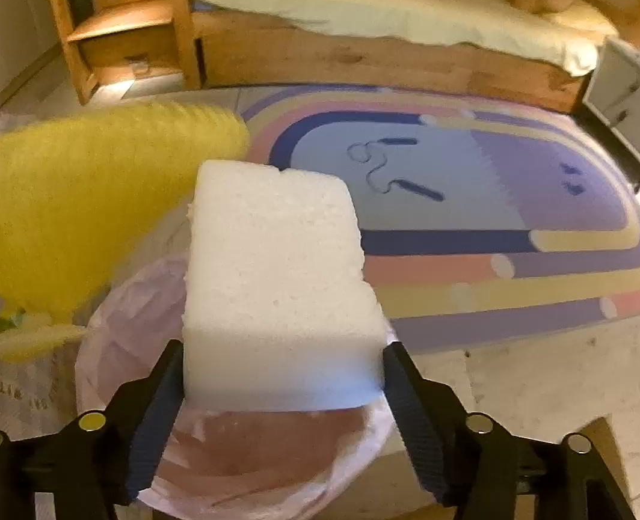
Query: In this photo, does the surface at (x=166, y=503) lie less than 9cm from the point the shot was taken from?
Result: no
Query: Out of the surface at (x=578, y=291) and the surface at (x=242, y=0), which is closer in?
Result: the surface at (x=578, y=291)
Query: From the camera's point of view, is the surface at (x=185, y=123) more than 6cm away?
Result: yes
